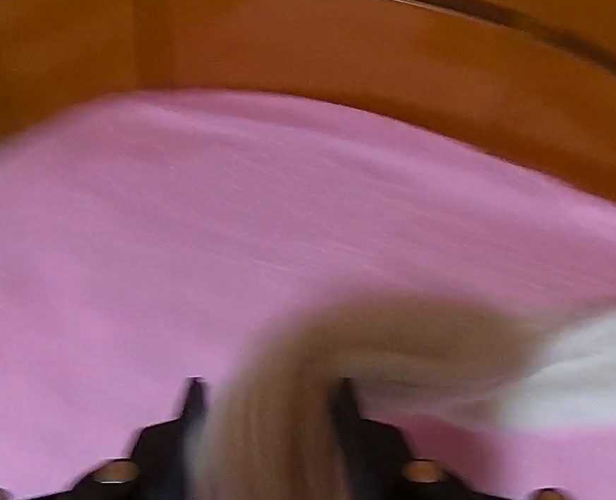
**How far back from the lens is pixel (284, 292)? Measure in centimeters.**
23.4 cm

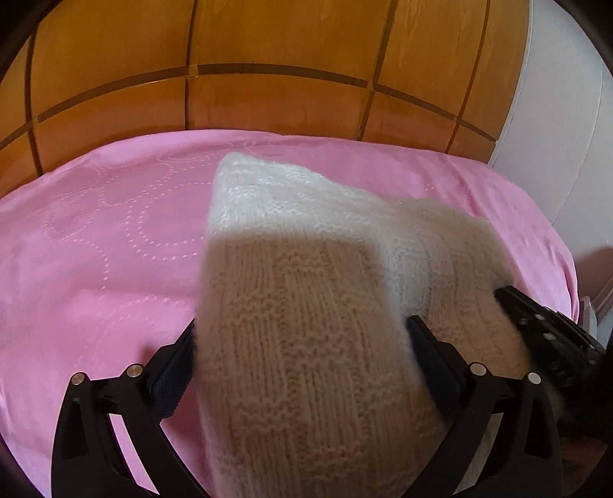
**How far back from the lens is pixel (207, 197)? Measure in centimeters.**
21.4 cm

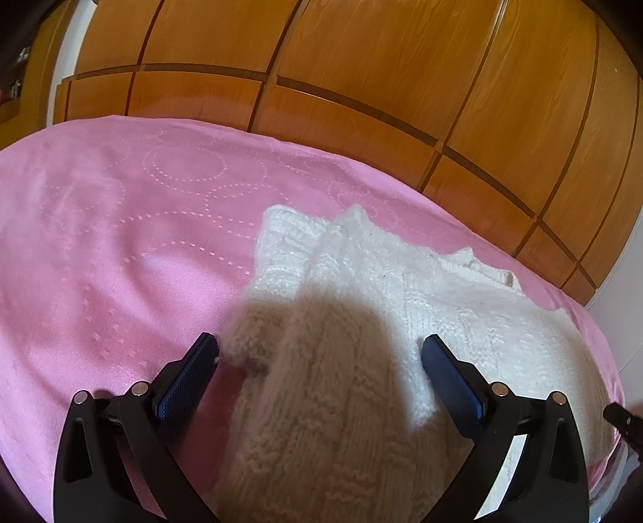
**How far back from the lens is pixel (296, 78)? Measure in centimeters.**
35.9 cm

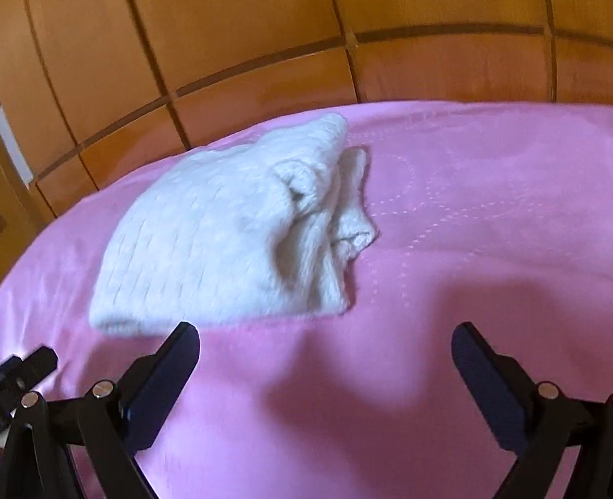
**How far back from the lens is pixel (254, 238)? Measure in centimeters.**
19.9 cm

